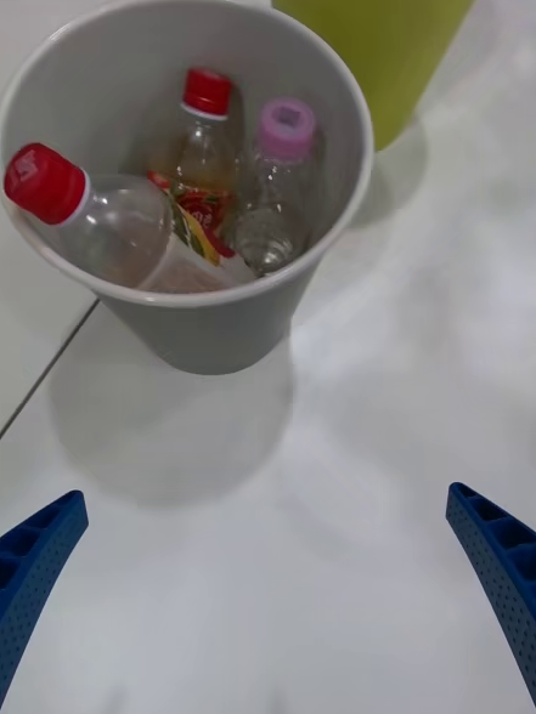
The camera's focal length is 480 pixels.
1. How far would I have to move to get from pixel (376, 355) to pixel (158, 174) in a straight line? [inches] Round it.
Best guess: 10 inches.
2. Looking at this photo, what's the depth of pixel (376, 355)? [inches] Round it.
Approximately 18 inches.
3. Which is closer: pixel (214, 27), pixel (427, 498)?
Closer: pixel (214, 27)
4. Pixel (158, 174) or pixel (407, 321), which one's closer?
I'd say pixel (158, 174).
5. Checking: how far is pixel (71, 680) from my camera right now? [inches] Round it.
15 inches, roughly.
6. How far back from the lens is pixel (62, 664)? [inches] Round it.
I'd say 15 inches.
